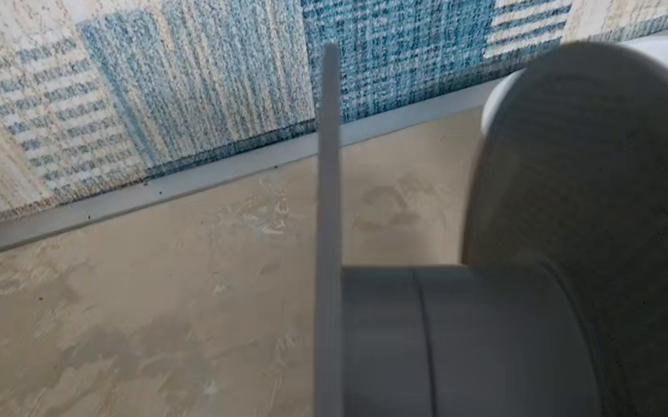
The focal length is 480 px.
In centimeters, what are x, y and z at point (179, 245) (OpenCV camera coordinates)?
(-9.9, 2.2, 30.7)

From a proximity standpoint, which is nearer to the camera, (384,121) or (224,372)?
(224,372)

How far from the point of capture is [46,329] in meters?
0.281

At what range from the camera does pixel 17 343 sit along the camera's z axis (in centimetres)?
27.7

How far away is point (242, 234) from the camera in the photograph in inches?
12.13

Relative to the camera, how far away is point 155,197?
0.336 meters

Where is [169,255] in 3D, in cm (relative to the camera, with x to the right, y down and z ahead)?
(-10.4, 2.8, 30.4)

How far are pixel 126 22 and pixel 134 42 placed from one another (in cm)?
1.3

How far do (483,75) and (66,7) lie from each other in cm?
29.9

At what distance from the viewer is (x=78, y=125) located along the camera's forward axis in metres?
0.314

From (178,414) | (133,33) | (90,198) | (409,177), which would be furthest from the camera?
(90,198)

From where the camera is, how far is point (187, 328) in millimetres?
276

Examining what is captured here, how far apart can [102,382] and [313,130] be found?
0.217m

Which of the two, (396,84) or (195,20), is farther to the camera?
(396,84)

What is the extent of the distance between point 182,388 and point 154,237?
0.318 feet

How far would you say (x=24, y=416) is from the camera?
0.255 meters

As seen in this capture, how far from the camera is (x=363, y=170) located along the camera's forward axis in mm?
330
